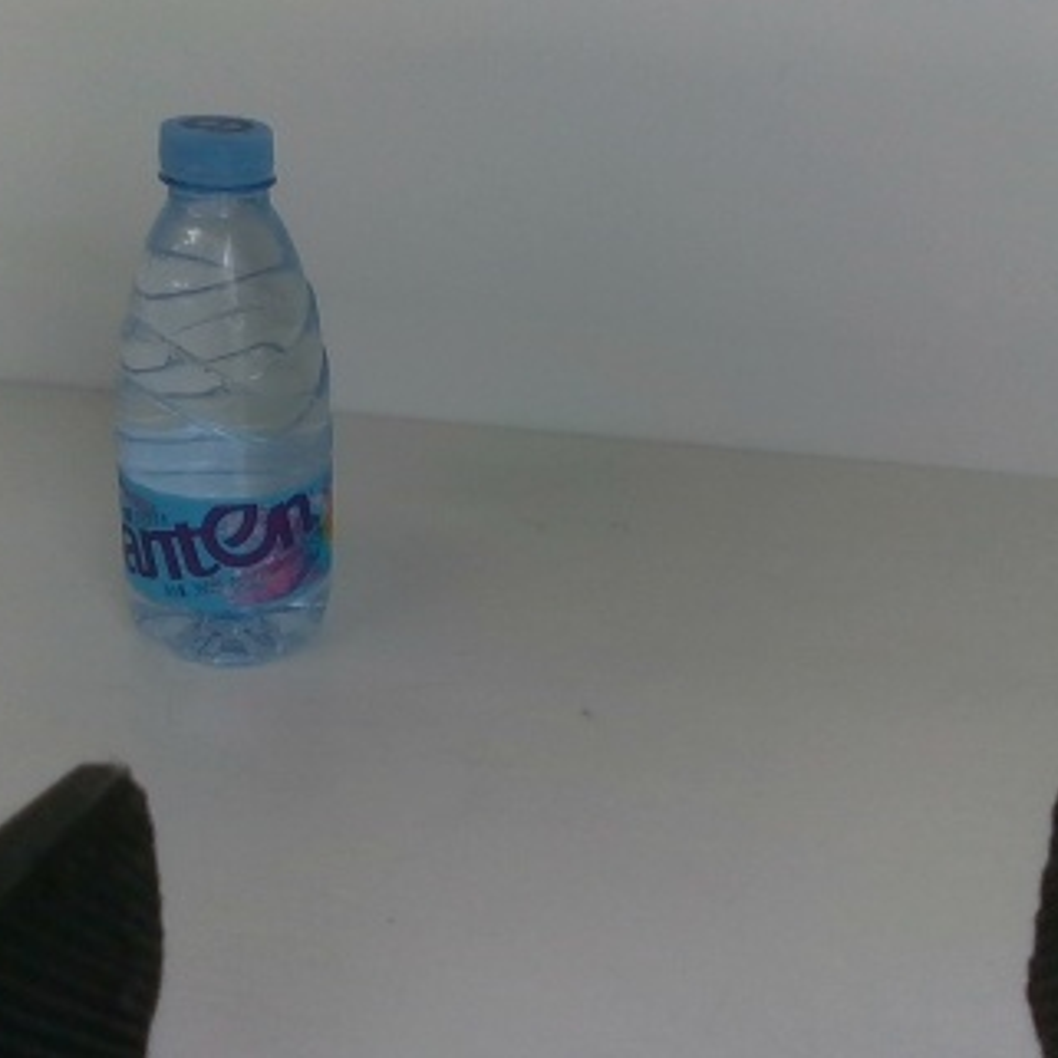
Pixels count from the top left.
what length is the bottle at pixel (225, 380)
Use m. Around 0.171 m, longest side.
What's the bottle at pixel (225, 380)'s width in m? Looks like 0.064 m.
